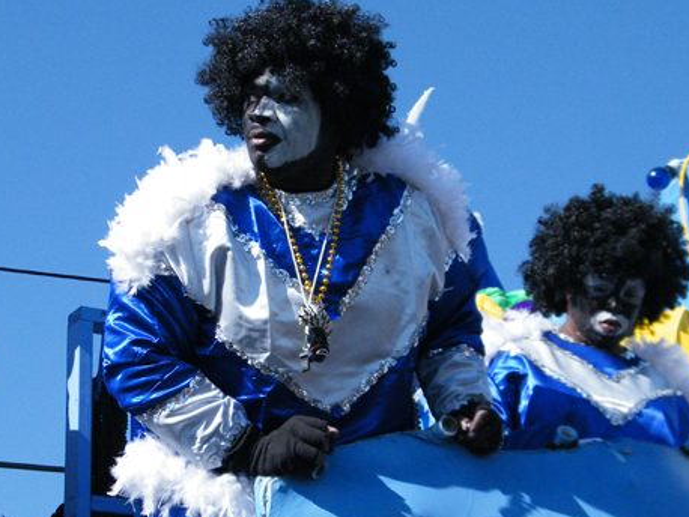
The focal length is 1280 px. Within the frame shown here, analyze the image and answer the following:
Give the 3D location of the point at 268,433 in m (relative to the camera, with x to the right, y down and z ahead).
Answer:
(-0.16, 0.36, 2.65)

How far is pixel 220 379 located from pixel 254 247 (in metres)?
0.31

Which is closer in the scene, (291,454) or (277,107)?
(291,454)

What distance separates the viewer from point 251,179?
300 centimetres

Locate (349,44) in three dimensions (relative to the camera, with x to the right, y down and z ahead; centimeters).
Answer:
(1, -53, 317)

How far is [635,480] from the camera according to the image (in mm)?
2692

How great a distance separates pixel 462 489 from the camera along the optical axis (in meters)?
2.54

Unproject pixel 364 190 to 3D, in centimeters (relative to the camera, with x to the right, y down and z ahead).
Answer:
(5, -16, 307)

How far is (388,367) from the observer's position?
2.85m

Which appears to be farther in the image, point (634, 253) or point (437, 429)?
point (634, 253)

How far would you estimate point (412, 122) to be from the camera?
10.8 feet

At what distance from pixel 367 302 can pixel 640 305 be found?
140 centimetres

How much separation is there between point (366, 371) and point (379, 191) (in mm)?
478

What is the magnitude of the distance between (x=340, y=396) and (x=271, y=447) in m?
0.34

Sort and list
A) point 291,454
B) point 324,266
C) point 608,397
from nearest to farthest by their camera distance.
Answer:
point 291,454 < point 324,266 < point 608,397

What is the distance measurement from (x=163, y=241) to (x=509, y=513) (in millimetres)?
943

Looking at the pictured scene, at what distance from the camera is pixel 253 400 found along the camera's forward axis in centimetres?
274

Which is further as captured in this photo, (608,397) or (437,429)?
(608,397)

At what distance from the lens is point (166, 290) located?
2774mm

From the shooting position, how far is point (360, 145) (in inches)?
125

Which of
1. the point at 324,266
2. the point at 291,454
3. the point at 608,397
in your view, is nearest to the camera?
the point at 291,454

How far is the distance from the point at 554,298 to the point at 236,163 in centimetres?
147

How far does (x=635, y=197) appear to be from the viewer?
4.22m
